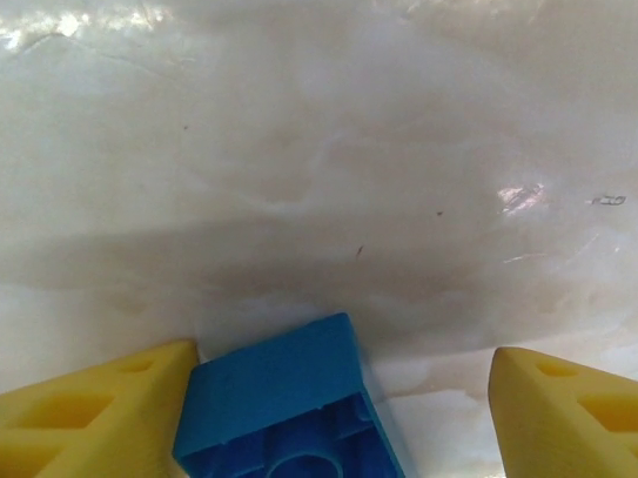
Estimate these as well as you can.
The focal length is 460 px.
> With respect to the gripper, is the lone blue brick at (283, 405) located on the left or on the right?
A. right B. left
B.
